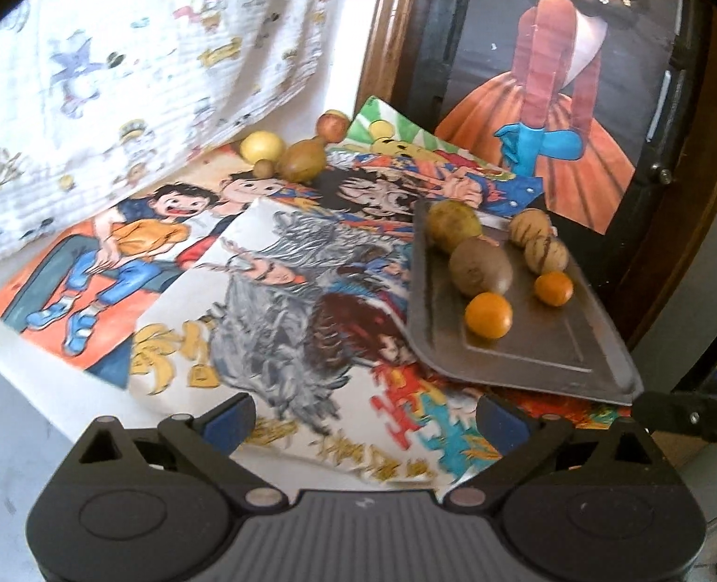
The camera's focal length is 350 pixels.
Input: Could you estimate how far the point at x=572, y=154 is from the camera? (Unit: centimetres) No need to be exact.
Output: 79 centimetres
Input: Check whether the distance from the camera to the point at x=447, y=221 exceeds 60 centimetres. Reply YES or NO.
Output: NO
Input: What's nearer the camera in this picture, the point at x=323, y=341 or the point at x=141, y=240?
Output: the point at x=323, y=341
